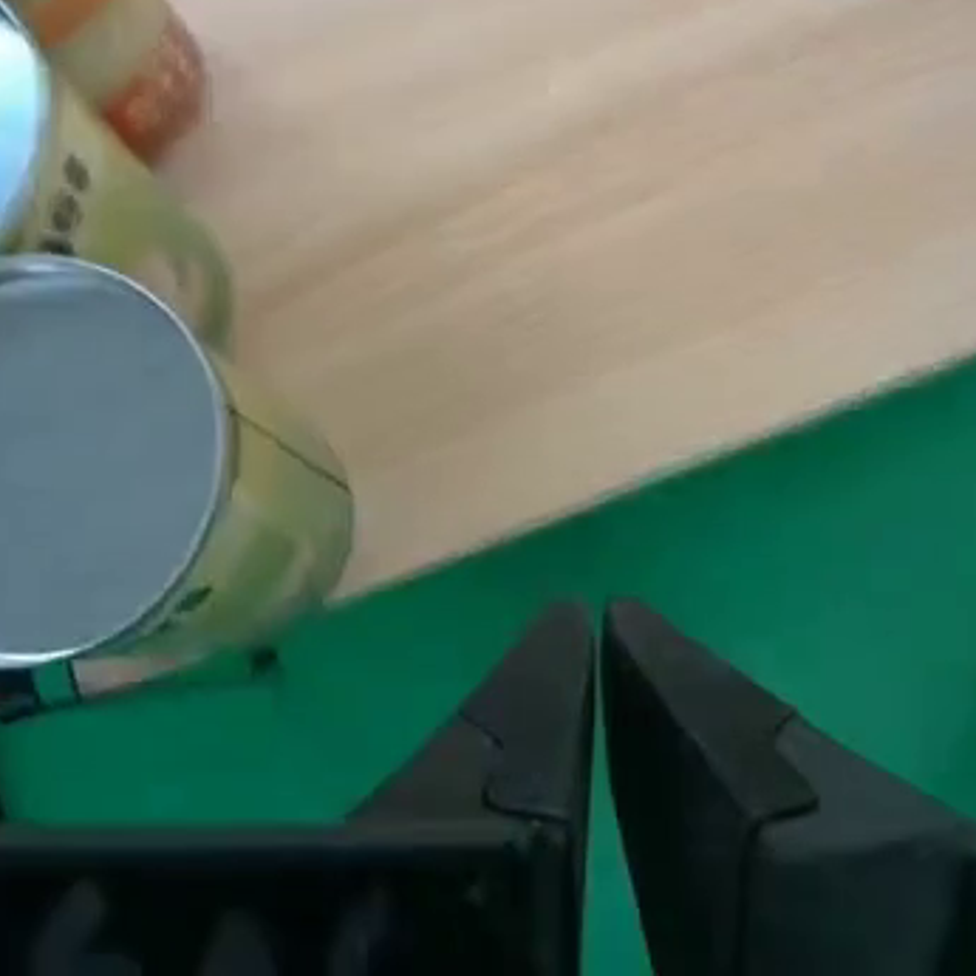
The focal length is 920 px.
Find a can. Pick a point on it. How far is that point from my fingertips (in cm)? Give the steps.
Where the fingertips would meet: at (596, 635), depth ≈ 11.0 cm
Can: at (86, 499), depth ≈ 14.6 cm
Forward = object depth - fingertip depth = 14.6 - 11.0 = 3.6 cm
Right of the fingertips ≈ -7.8 cm
Down from the fingertips ≈ -1.5 cm
Distance = sqrt(forward^2 + right^2 + down^2) = sqrt(3.6^2 + (-7.8)^2 + (-1.5)^2) = 8.7 cm
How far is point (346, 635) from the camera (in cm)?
38.2
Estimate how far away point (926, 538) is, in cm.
37.6
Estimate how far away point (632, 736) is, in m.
0.085
